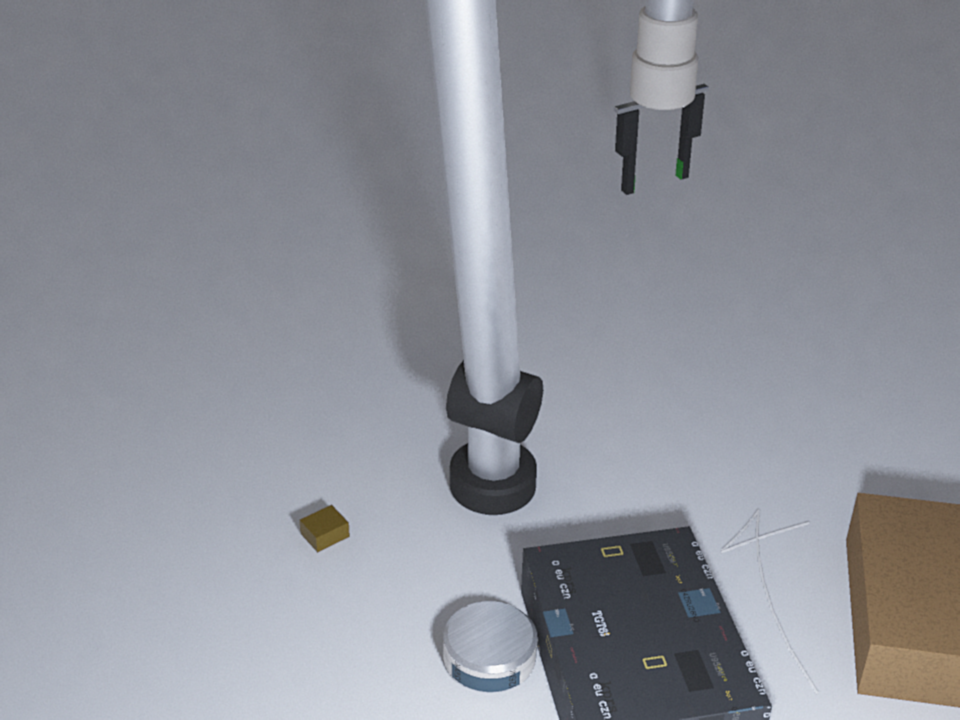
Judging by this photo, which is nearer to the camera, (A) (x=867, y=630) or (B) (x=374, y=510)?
(A) (x=867, y=630)

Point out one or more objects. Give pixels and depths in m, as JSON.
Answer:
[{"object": "can", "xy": [490, 646], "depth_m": 1.219}]

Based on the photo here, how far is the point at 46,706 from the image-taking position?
120.3cm

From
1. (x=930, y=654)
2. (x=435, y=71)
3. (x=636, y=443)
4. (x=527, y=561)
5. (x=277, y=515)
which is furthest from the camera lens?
(x=636, y=443)

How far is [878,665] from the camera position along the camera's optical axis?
1198 mm

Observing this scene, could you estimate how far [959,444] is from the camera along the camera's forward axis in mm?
1504

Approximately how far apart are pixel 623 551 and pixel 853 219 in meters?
0.81

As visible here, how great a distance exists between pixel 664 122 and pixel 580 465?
81.9 centimetres

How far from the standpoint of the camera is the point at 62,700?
1.21 meters

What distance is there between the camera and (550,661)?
1.21 meters

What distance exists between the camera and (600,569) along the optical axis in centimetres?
125.9

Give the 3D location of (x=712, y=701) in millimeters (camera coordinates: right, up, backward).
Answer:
(194, -285, -1139)

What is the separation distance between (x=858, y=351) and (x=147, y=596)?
0.87m

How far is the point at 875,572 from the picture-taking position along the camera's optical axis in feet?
4.12

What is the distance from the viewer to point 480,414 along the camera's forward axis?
1.34 meters

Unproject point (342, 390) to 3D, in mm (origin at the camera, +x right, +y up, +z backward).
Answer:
(-158, -35, -1566)

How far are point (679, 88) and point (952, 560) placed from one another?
0.61 metres

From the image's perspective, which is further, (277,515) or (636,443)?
(636,443)
